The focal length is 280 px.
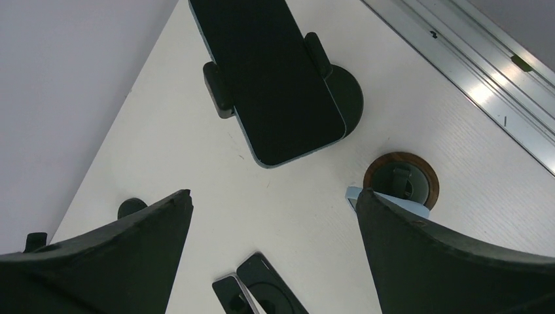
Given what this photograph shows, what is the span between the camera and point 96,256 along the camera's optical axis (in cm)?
7.0

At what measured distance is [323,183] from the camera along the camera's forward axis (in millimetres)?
432

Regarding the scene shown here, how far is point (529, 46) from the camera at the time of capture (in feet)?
1.065

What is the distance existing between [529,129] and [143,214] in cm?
41.2

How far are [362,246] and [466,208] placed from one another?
0.148 meters

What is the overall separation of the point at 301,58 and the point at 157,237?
0.159 m

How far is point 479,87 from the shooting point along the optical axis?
337mm

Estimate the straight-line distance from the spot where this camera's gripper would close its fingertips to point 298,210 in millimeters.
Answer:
319

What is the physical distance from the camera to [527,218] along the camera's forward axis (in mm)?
317

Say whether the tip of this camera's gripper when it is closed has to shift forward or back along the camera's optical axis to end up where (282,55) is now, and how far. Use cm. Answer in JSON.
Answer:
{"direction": "forward", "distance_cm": 5.8}

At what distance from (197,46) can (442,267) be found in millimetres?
528

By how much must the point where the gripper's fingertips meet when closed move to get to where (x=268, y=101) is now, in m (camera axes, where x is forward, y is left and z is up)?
(0.046, 0.003, 0.054)

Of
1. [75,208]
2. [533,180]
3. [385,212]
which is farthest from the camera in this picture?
[75,208]

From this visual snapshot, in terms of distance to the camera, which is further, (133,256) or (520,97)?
(520,97)

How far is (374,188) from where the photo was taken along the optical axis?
1.245 ft

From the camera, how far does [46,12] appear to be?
1.422ft

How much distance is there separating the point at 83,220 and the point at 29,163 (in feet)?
0.696

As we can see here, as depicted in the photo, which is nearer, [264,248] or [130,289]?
[130,289]

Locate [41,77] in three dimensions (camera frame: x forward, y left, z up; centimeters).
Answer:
(50.0, 41.4, 13.5)

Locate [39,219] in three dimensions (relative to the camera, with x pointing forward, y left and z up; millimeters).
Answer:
(780, 655, -185)

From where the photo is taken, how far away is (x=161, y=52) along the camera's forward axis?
0.554 metres

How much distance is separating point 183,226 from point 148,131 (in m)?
0.520

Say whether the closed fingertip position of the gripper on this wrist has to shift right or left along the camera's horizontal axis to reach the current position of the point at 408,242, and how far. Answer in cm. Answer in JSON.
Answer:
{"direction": "right", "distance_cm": 4.5}

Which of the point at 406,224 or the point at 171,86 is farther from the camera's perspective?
the point at 171,86

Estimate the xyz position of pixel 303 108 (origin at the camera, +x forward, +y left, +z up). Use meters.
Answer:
(0.199, -0.020, 0.032)

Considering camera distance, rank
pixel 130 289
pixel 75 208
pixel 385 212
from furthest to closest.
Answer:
pixel 75 208 > pixel 385 212 > pixel 130 289

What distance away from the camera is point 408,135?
0.363 metres
